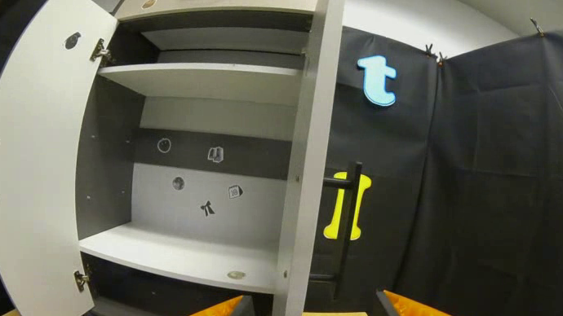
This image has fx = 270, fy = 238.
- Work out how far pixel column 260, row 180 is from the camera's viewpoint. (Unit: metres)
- 0.723 metres, roughly.
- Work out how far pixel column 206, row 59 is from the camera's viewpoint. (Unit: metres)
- 0.724 metres, roughly.
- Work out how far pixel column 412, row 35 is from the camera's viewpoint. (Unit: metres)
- 1.202 metres, roughly.
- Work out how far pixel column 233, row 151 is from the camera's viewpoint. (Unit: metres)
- 0.722 metres, roughly.
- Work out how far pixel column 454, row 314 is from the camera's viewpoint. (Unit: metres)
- 0.658 metres, roughly.
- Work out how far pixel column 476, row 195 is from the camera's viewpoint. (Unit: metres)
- 0.764 metres, roughly.
